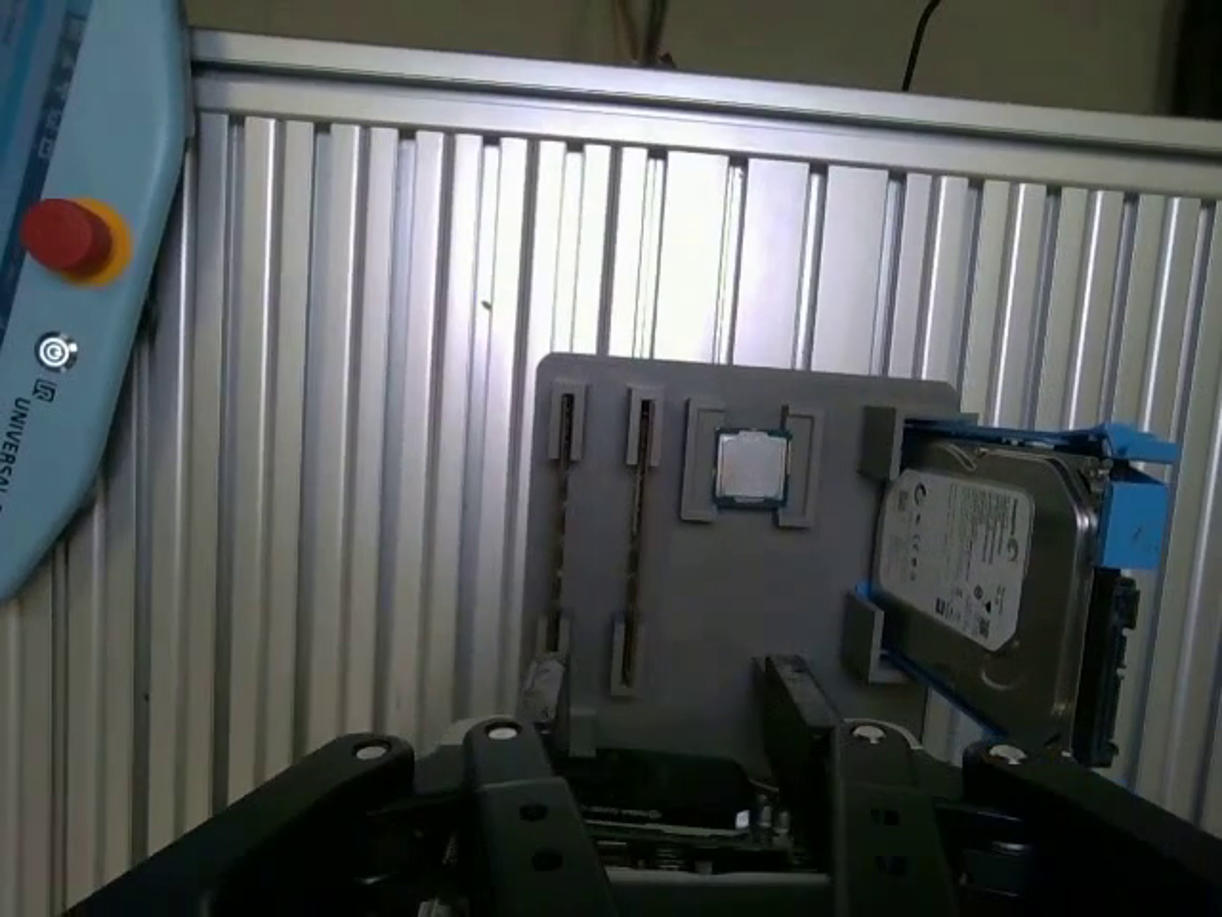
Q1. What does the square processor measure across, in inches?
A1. 1.3 inches.

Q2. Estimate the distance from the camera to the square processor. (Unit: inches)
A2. 14.0 inches.

